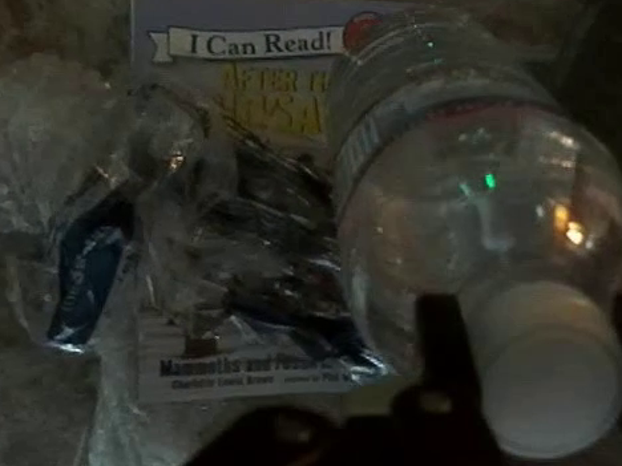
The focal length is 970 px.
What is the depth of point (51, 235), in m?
0.49
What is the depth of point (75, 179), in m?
0.49
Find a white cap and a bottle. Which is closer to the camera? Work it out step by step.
White cap: at (541, 335), depth ≈ 15.4 cm
Bottle: at (488, 205), depth ≈ 18.1 cm
Depths: 15.4 < 18.1
Answer: white cap
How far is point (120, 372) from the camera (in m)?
0.55
